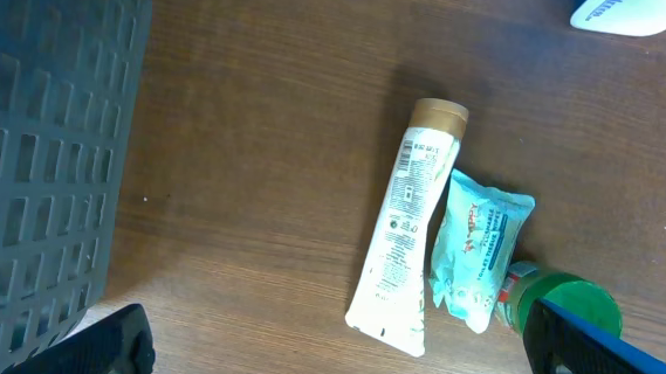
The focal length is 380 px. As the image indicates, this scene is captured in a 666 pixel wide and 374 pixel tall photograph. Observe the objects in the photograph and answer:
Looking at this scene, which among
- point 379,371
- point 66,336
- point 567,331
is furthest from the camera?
point 379,371

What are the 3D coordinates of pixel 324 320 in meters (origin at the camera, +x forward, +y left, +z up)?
(0.354, 0.008, -0.125)

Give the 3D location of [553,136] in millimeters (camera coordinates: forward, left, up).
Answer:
(357, -211, 49)

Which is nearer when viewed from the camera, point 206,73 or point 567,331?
point 567,331

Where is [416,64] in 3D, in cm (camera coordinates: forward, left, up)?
(35.8, -7.9, 11.6)

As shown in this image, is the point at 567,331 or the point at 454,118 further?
the point at 454,118

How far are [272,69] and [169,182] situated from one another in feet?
0.469

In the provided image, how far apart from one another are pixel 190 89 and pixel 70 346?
31.8cm

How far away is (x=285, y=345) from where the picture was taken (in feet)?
1.161

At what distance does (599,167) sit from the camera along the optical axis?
357 millimetres

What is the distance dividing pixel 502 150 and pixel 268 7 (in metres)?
0.259

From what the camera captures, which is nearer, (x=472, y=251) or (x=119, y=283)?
(x=472, y=251)

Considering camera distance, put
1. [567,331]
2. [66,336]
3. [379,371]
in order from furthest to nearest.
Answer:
[379,371] → [66,336] → [567,331]

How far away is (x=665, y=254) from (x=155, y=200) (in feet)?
1.603

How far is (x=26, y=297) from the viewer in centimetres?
23.3

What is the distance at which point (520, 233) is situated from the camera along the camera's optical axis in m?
0.356

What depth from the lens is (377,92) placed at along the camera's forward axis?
1.174 feet

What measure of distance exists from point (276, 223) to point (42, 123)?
0.191 m

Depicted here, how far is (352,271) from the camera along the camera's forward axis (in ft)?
1.164

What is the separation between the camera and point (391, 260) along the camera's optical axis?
1.054 feet

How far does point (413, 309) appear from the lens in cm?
31.4

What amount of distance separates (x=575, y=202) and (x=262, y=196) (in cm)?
29.7

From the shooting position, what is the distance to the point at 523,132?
357 mm
